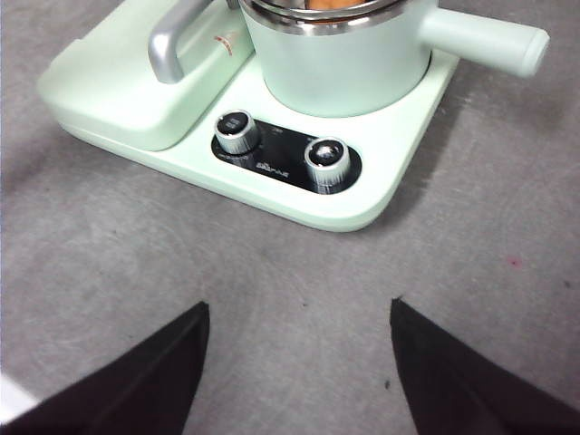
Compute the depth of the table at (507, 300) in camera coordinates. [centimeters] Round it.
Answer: approx. 30 cm
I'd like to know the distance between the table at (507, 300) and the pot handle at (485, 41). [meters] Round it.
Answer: approx. 0.18 m
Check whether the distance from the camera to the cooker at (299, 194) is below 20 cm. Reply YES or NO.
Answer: NO
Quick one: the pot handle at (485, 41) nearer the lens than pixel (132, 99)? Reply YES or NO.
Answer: YES
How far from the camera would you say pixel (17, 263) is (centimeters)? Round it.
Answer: approx. 39 cm
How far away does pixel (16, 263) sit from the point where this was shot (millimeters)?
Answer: approx. 391 mm
